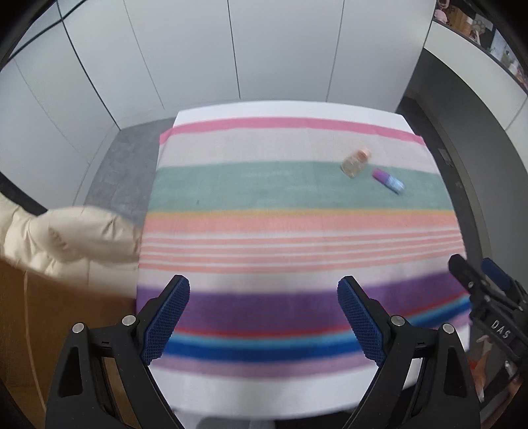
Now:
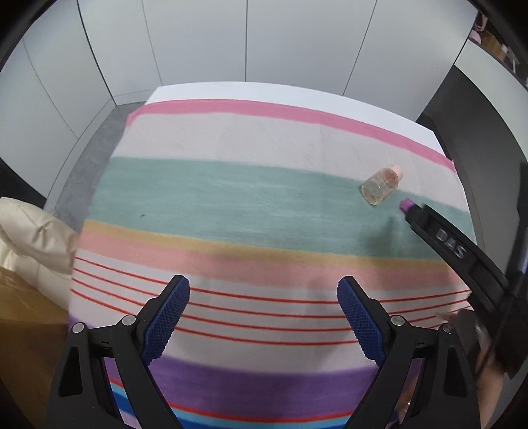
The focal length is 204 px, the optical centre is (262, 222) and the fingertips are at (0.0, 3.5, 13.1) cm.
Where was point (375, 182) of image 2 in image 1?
[350, 161]
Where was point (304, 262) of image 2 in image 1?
[309, 215]
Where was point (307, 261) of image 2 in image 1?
[311, 215]
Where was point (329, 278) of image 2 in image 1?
[327, 223]
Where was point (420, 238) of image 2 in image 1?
[393, 195]
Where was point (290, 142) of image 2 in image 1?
[288, 143]
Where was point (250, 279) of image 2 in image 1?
[277, 229]
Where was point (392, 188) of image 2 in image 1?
[364, 163]
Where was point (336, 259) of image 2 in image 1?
[330, 212]
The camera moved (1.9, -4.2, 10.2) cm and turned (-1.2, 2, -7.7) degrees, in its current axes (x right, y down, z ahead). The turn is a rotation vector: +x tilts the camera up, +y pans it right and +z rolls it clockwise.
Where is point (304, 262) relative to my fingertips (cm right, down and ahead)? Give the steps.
Match in image 1: (309, 215)
Lens distortion: small
Without the rotation = (309, 215) rotated by (1.2, -2, 7.7) degrees = (302, 217)
Shift in y = 217 - 262 = -45 px
Pixels from centre = 217 - 222 = -5 px
Depth = (focal length * move down - pixels from centre * move ahead) / shift = (204 * (-4.2) - (-5) * 10.2) / (-45) = (-856.8 - (-51)) / (-45) = -805.8 / (-45) = 17.9 cm
Right of the camera = (x - centre x) * depth / focal length = (304 - 262) * 17.9 / 204 = 3.7 cm
Down from the camera = (y - centre y) * depth / focal length = (262 - 222) * 17.9 / 204 = 3.5 cm
From the fingertips = (right, down, depth) - fingertips = (3.7, 3.5, 17.9) - (0.0, 3.5, 13.1) = (3.7, 0.0, 4.8) cm
Would the fingertips close on that exact spot? no
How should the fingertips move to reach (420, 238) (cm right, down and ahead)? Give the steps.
Match in image 1: (393, 195)
Lens distortion: too large to triangulate
Depth by eye ≈ 18.6 cm
Right of the camera ≈ 18.6 cm
Down from the camera ≈ 1.9 cm
From the fingertips = (right, down, depth) - fingertips = (18.6, 1.9, 18.6) - (0.0, 3.5, 13.1) = (18.6, -1.6, 5.5) cm
Would the fingertips close on that exact spot? no
